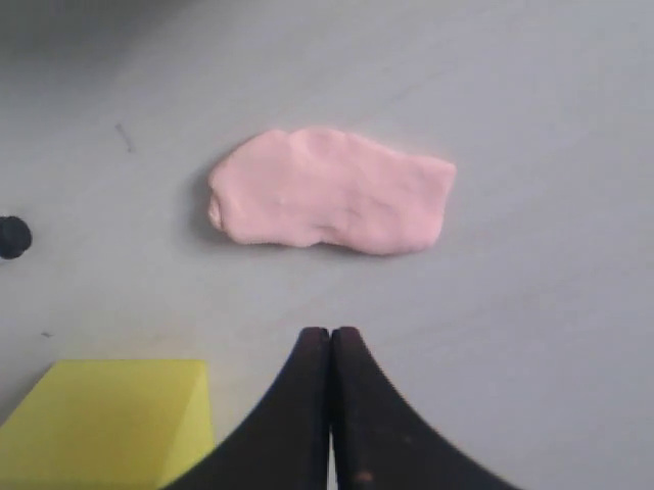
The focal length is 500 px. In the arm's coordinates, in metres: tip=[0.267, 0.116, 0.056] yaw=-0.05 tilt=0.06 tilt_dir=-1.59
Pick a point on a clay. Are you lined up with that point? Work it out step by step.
Clay: pixel (333, 202)
Where the gripper would land: (327, 247)
Error right in the picture ≈ 0.001 m
Error up in the picture ≈ 0.018 m
Picture right, in the arm's axes = (cos(yaw), sin(yaw)) = (cos(-0.05), sin(-0.05)) = (0.999, -0.050)
Picture up, in the arm's axes = (-sin(yaw), cos(yaw)) = (0.050, 0.999)
Move = error right × picture right + error up × picture up = 0.001 × (0.999, -0.050) + 0.018 × (0.050, 0.999) = (0.002, 0.018) m
Goal = tip + move = (0.267, 0.116) + (0.002, 0.018) = (0.269, 0.134) m
Distance to move = √(0.002² + 0.018²) = 0.018 m
Lined up (within 0.02 m)? 0.018 < 0.02, so yes
